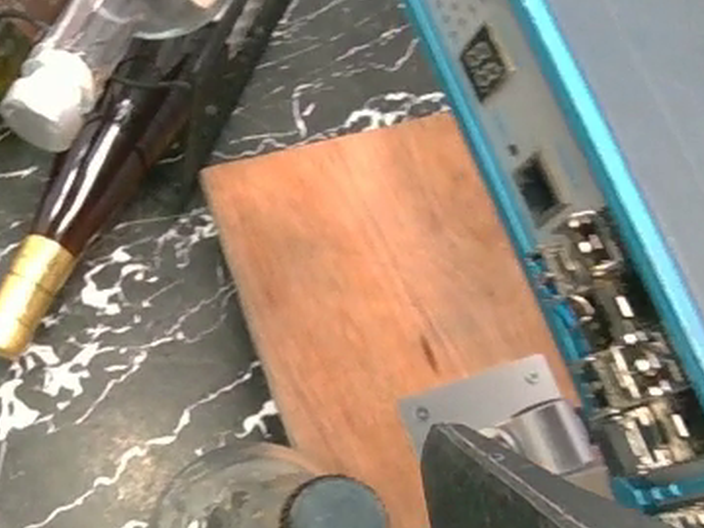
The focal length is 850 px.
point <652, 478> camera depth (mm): 200
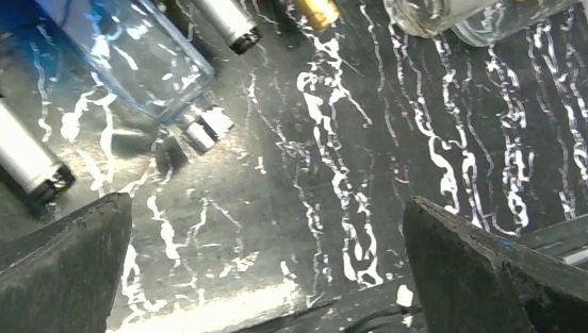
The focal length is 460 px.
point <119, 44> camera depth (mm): 290
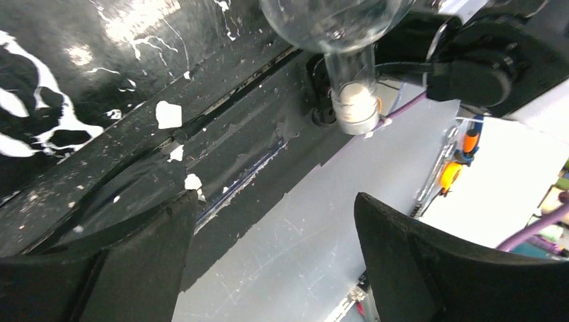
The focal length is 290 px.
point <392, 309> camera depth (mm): 101
